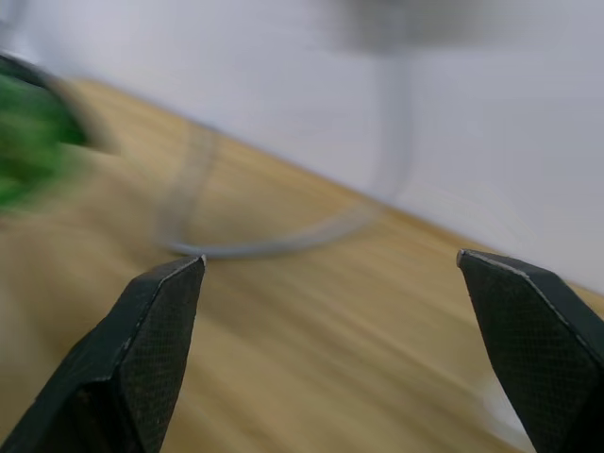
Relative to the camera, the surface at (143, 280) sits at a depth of 7.7 centimeters.
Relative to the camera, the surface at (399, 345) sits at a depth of 21.3 centimeters.
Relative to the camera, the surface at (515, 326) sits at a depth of 7.6 centimeters.
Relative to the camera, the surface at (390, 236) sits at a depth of 27.2 centimeters.
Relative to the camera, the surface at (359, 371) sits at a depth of 20.8 centimeters.
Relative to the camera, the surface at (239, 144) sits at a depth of 37.3 centimeters.
